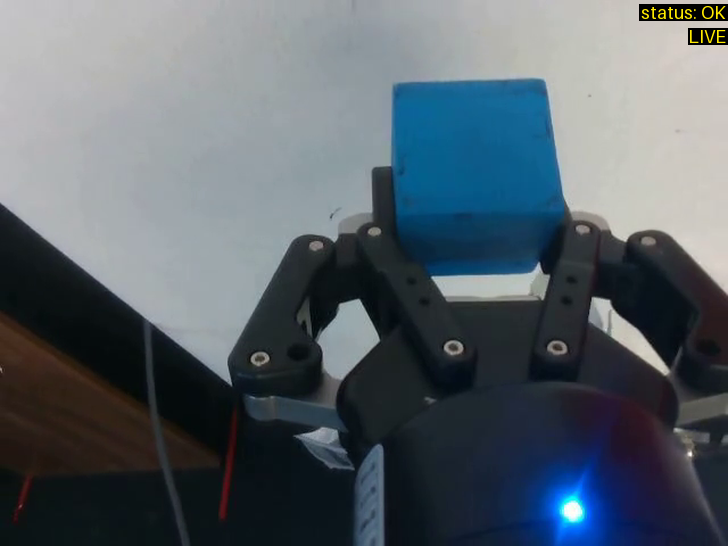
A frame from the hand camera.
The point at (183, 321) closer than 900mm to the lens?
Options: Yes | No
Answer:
Yes
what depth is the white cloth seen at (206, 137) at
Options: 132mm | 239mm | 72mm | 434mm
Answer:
434mm
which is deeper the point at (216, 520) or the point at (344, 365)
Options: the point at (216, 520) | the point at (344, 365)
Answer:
the point at (216, 520)
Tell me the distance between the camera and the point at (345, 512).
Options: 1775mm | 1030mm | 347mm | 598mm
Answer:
1030mm
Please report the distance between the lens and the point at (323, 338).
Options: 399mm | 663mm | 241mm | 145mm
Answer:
663mm
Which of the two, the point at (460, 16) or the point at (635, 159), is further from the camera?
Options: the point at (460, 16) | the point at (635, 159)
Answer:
the point at (635, 159)
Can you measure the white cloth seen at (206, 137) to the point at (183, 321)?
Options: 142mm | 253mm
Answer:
253mm
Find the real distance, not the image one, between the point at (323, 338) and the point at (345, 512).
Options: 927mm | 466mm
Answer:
466mm
